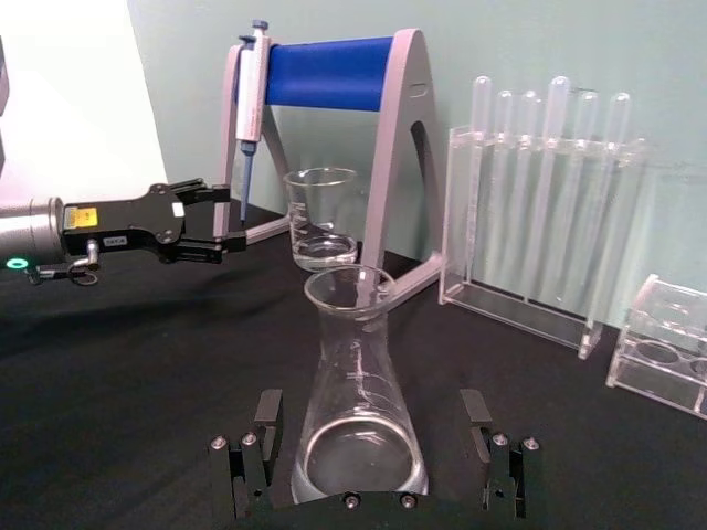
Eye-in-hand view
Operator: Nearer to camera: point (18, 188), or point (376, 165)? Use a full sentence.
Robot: Depth-wise, of point (18, 188) and point (376, 165), the nearer is point (376, 165).
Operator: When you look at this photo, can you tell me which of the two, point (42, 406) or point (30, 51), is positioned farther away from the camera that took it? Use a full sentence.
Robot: From the camera's viewpoint, the farther of point (42, 406) and point (30, 51) is point (30, 51).
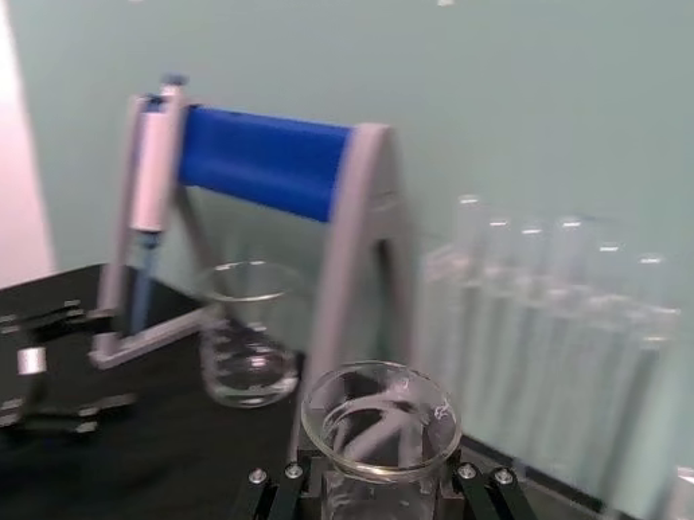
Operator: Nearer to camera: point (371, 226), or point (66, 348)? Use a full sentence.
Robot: Depth-wise, of point (371, 226) and point (66, 348), the nearer is point (371, 226).
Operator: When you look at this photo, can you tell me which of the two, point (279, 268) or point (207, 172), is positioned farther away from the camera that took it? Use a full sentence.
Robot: From the camera's viewpoint, the farther of point (279, 268) and point (207, 172) is point (279, 268).
